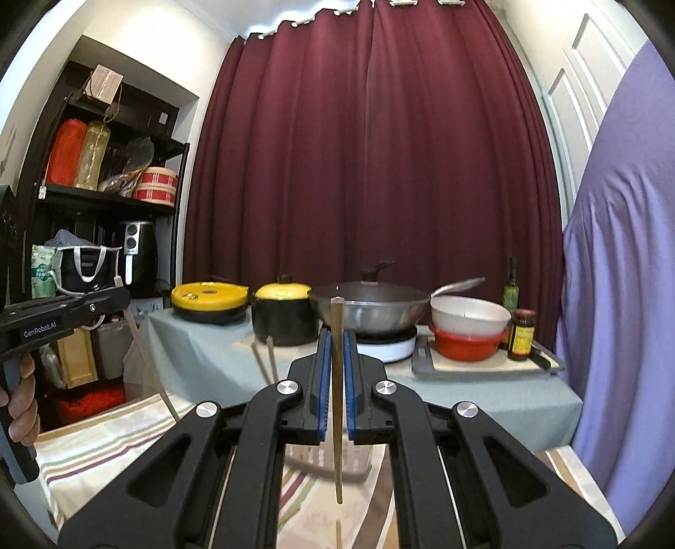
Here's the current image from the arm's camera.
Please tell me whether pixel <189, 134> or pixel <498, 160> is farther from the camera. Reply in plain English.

Pixel <189, 134>.

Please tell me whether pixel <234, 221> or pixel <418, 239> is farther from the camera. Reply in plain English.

Pixel <234, 221>.

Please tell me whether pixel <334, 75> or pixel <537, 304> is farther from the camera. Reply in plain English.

Pixel <334, 75>.

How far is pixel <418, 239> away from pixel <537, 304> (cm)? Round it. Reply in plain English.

approx 52 centimeters

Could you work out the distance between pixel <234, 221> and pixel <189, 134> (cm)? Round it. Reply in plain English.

Estimated: 61 centimeters.

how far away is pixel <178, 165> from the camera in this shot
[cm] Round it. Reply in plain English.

110 centimeters from the camera.

